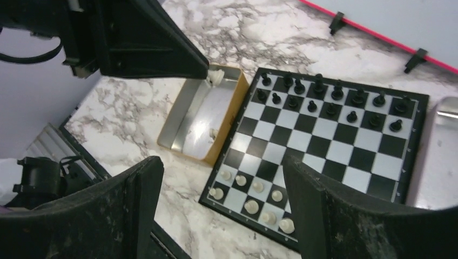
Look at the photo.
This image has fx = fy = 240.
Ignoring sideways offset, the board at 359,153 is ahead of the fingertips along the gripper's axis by 113 mm.
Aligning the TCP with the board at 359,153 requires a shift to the right.
